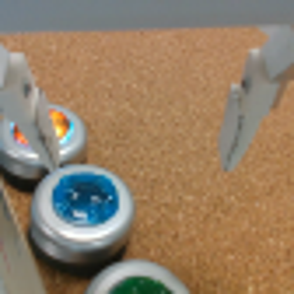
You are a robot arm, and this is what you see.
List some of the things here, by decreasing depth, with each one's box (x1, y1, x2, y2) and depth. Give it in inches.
silver green round tin: [28, 164, 136, 266], 8.8 in
silver green round tin: [88, 259, 189, 294], 8.2 in

